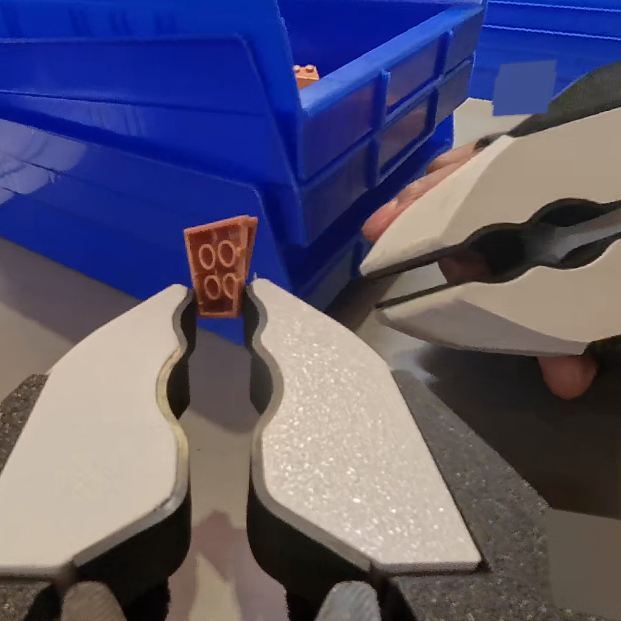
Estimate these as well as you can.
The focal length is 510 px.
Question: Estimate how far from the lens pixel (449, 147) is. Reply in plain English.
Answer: About 35.4 cm from the camera.

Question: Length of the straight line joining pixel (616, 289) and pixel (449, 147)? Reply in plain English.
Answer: I'd say 21.9 cm.

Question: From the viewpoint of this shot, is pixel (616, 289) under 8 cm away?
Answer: no

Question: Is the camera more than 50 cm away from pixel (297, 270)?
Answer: no

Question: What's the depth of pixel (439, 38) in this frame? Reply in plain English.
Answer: Its depth is about 25.9 cm.

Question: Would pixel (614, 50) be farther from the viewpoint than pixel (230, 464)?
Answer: yes

